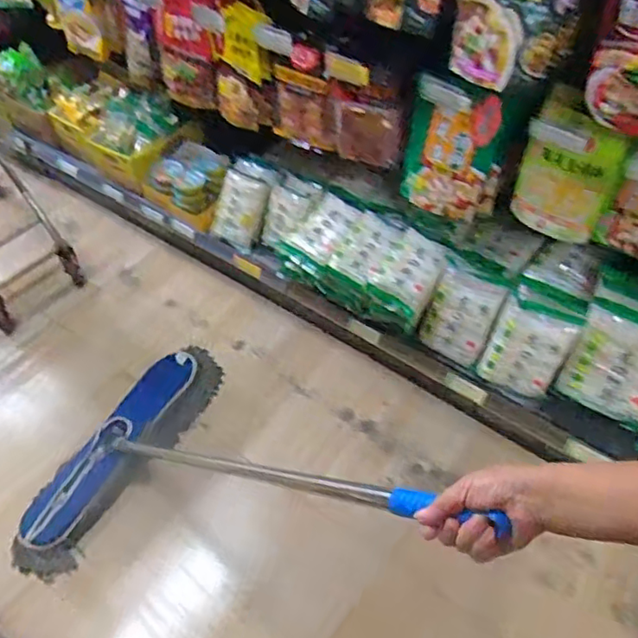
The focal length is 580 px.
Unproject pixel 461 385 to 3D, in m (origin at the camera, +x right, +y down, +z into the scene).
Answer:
(0.380, 0.178, 1.521)

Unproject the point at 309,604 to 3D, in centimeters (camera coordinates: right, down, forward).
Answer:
(-2.0, 67.4, 137.2)

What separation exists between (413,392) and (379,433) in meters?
0.17

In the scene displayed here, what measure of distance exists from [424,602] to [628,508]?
1.07m

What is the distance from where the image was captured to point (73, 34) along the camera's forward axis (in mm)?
2024

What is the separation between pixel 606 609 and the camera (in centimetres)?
126.9

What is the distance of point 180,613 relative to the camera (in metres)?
1.36

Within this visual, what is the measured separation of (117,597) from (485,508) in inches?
45.56

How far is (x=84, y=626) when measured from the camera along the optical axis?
1318mm

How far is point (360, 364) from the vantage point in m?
1.74

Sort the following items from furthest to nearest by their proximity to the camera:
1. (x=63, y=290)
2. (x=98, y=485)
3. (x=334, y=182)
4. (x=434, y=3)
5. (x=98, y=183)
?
(x=98, y=183) → (x=63, y=290) → (x=334, y=182) → (x=98, y=485) → (x=434, y=3)

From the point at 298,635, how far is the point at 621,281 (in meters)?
1.09

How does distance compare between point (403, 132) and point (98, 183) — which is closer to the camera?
point (403, 132)

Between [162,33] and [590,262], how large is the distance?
1.34 metres

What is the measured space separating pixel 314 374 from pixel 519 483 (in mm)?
1259

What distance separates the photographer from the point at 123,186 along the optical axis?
85.65 inches

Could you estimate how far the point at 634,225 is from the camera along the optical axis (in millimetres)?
1198

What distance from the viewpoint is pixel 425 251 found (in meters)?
1.52

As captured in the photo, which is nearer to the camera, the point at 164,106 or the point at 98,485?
the point at 98,485

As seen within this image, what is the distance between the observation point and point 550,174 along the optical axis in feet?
3.99

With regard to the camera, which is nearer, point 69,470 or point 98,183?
point 69,470

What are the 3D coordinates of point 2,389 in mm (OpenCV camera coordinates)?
(-986, 222, 1908)

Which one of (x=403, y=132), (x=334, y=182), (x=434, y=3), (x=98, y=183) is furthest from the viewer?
(x=98, y=183)
